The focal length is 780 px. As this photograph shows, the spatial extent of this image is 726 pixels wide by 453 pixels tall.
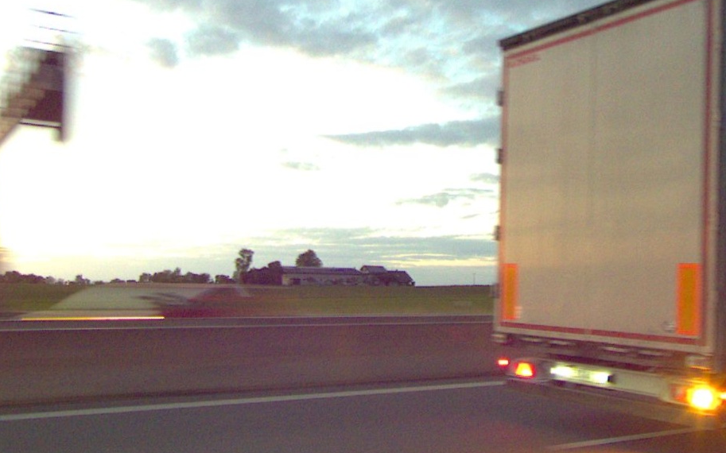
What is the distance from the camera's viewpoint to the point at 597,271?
573 cm

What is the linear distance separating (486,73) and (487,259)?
146 cm

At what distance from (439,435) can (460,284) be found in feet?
5.04

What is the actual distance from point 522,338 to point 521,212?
3.06ft

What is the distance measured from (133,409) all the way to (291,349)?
8.98ft

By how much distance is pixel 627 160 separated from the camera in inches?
230

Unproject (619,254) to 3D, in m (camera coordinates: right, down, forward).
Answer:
(1.87, 0.21, 5.82)

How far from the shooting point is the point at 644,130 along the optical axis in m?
6.01

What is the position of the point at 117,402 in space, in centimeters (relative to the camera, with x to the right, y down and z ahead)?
(-284, 195, 878)

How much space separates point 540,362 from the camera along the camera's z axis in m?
5.99

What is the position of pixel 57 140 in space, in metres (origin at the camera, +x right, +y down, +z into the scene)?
(-8.74, -2.35, 22.10)

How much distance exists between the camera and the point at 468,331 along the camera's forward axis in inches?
258

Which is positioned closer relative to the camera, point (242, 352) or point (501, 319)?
point (501, 319)

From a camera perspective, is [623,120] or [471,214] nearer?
[623,120]

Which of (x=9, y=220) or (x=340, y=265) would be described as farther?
(x=9, y=220)

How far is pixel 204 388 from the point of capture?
9.64 meters

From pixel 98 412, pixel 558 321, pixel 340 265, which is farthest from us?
pixel 98 412

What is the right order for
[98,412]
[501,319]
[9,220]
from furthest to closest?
[9,220] → [98,412] → [501,319]

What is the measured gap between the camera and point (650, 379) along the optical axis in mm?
6610

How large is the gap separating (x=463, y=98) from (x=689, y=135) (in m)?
1.78

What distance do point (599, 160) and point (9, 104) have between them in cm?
2064

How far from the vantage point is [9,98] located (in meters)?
22.5

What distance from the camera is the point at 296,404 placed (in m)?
9.12
